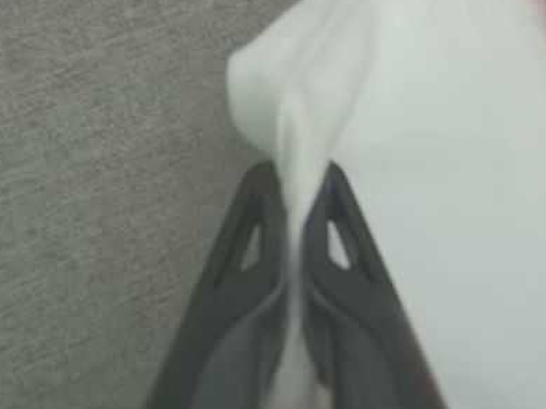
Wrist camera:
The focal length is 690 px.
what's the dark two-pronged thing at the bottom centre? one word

Gripper

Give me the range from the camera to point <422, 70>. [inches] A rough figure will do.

approximately 5 inches

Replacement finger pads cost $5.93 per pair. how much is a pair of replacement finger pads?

A pair costs $5.93.

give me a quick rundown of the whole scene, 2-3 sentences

A dark two-jaw gripper reaches up from the bottom of the frame with a fold of white cloth between its jaws. A grey textured surface fills the left side, and a smooth white area fills most of the right. The gripper and the fold look blurry.

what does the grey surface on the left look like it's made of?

It looks like a woven fabric.

